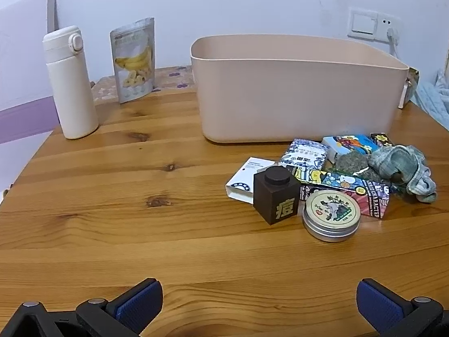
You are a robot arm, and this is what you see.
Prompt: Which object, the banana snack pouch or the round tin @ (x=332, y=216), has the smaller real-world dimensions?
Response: The round tin

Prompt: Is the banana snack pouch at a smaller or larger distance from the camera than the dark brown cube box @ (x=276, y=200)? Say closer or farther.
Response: Farther

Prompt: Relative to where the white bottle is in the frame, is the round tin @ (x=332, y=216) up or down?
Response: Down

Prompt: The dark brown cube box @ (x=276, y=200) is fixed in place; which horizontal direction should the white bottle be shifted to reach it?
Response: Right

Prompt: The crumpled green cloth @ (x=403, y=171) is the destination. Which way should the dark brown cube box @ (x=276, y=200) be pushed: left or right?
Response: Right

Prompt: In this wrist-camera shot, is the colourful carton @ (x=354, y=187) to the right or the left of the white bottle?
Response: Right

